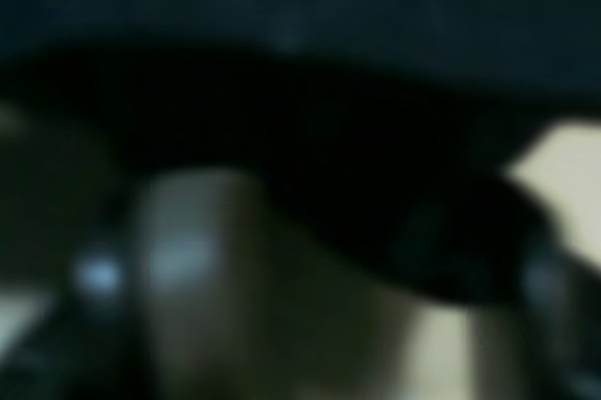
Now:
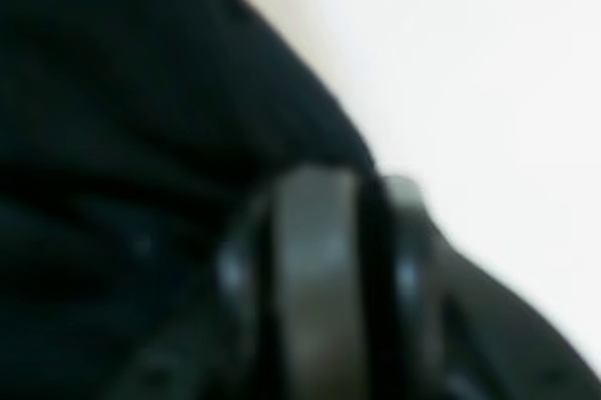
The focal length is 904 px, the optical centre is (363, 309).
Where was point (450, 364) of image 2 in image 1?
on the gripper
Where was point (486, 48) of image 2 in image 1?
out of view
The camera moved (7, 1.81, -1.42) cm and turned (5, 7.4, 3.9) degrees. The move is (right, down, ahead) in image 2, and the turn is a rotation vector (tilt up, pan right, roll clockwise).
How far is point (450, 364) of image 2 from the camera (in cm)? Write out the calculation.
In image 1: it moves with the camera, so can't triangulate
Depth by eye: about 8.8 cm
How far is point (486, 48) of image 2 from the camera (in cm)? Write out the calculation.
In image 1: out of view, so can't triangulate
Depth by eye: about 16.1 cm
